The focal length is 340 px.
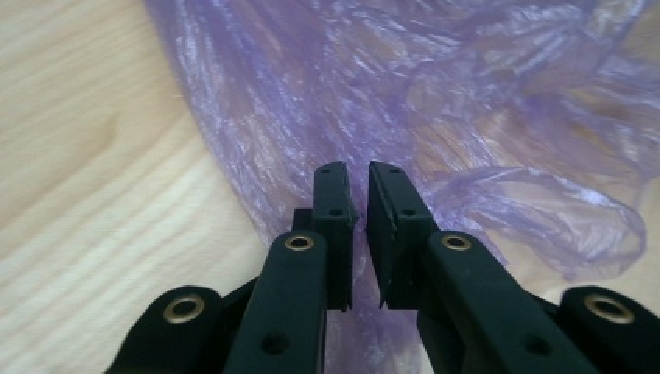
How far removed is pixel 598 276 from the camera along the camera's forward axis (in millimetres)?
103

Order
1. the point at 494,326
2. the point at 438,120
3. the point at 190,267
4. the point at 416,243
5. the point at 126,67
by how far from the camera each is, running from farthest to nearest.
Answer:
1. the point at 126,67
2. the point at 438,120
3. the point at 190,267
4. the point at 416,243
5. the point at 494,326

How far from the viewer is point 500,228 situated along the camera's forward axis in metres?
0.109

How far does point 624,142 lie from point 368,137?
112 millimetres

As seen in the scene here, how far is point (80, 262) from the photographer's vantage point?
11.5 cm

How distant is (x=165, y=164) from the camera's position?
13.8 centimetres

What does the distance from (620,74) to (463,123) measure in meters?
0.107

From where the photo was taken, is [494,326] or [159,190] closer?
[494,326]

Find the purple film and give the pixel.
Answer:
(436, 102)

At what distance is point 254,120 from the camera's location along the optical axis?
0.133m

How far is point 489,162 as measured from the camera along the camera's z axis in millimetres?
127

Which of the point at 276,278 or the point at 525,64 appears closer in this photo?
the point at 276,278

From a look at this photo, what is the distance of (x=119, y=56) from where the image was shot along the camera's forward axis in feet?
0.553

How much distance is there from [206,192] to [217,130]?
0.082 ft

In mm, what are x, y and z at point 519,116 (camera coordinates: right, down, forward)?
(83, -31, 148)

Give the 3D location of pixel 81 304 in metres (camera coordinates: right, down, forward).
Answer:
(-0.081, 0.038, 0.109)

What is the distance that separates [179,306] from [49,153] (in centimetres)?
12.1

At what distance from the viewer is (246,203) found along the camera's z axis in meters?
0.117
